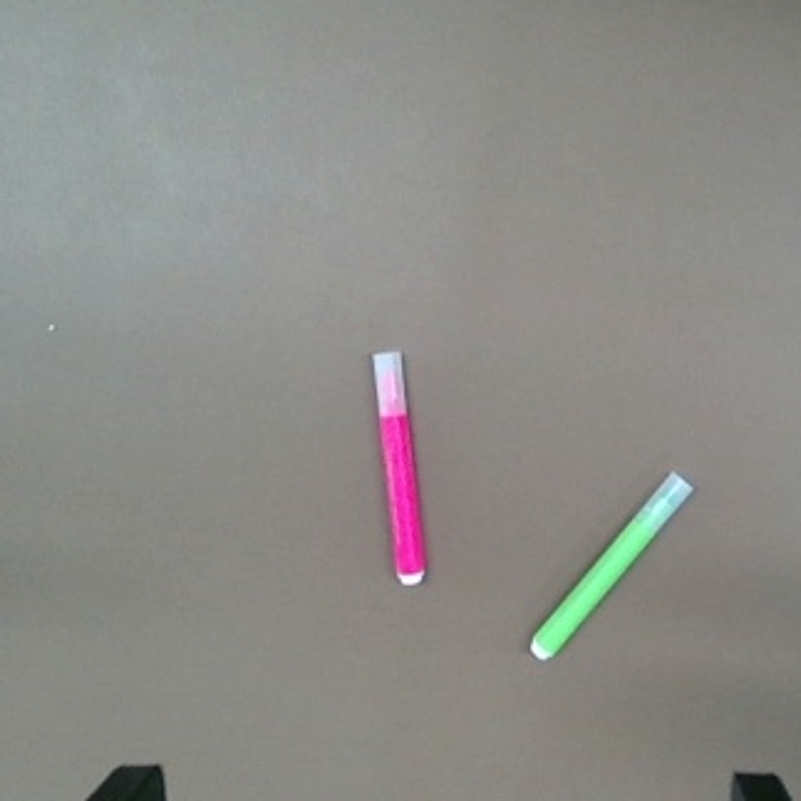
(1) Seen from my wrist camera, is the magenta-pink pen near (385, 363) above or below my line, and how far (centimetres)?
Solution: 6.3 centimetres up
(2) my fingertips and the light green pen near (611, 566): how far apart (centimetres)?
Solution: approximately 38.9 centimetres
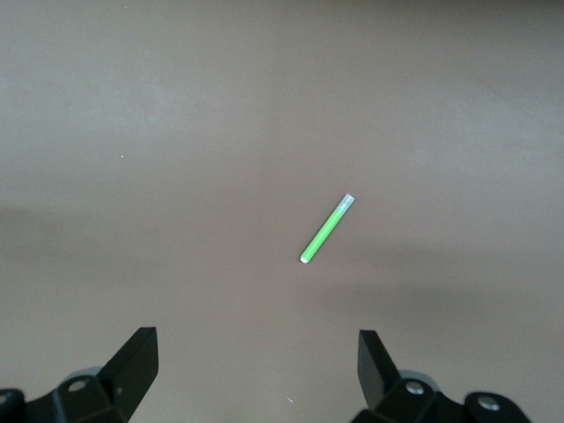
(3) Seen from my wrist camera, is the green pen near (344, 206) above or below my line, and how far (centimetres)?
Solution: 2.5 centimetres up
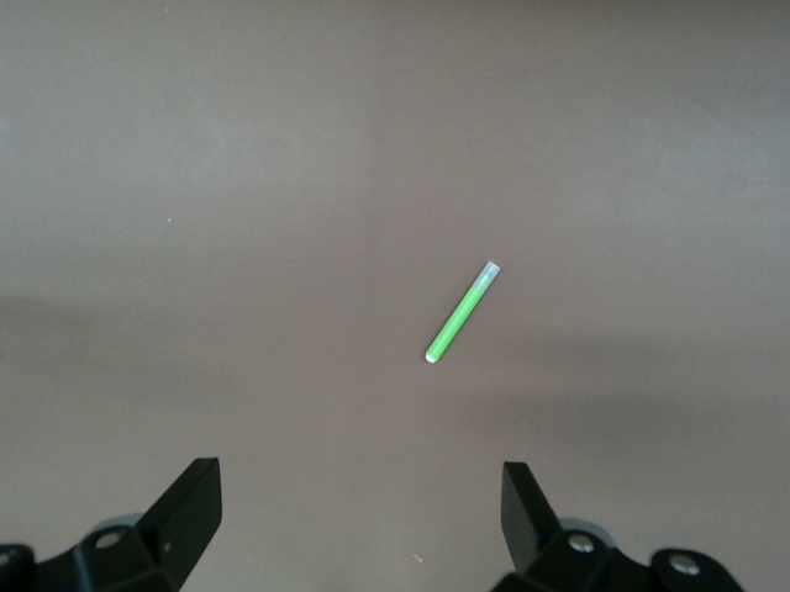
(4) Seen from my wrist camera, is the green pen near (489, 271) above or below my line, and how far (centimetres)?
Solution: 4.6 centimetres up
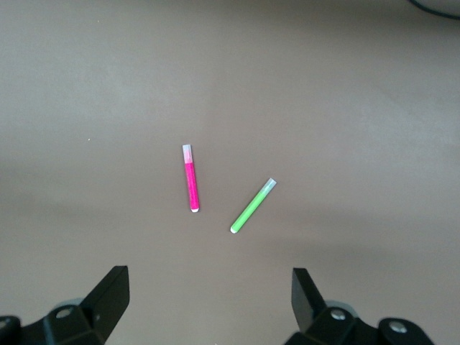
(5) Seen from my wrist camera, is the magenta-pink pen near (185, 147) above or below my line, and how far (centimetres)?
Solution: 6.6 centimetres up
